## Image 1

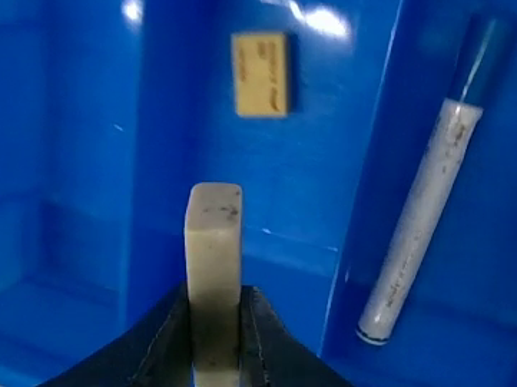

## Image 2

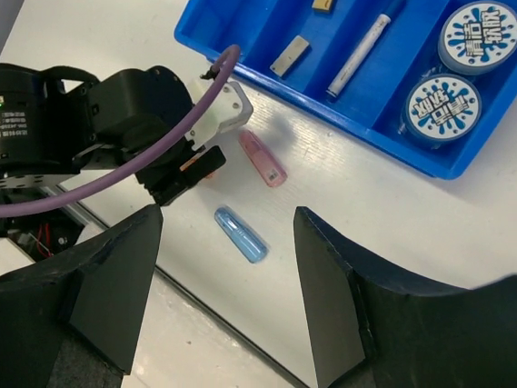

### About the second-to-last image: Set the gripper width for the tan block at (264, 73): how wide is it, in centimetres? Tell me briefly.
Around 2 cm across.

